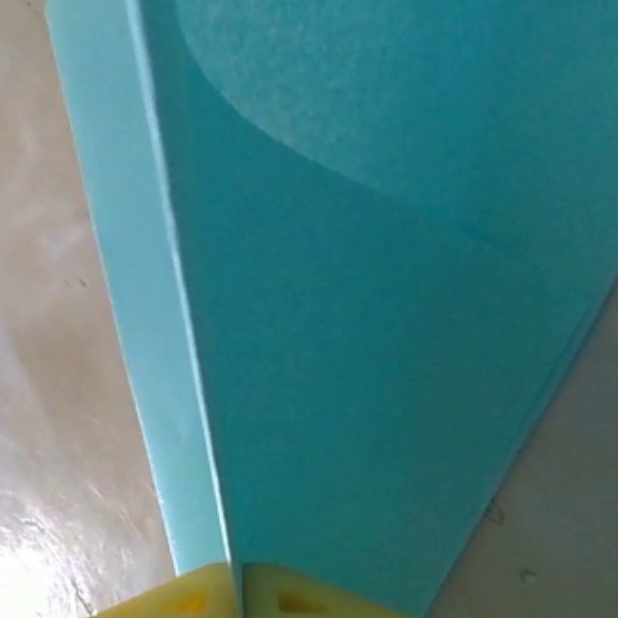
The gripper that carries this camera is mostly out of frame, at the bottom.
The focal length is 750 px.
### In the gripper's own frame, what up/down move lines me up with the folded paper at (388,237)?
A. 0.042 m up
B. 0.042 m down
A.

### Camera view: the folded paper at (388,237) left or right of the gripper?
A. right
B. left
A.

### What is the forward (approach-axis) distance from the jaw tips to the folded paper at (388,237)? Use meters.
0.019 m

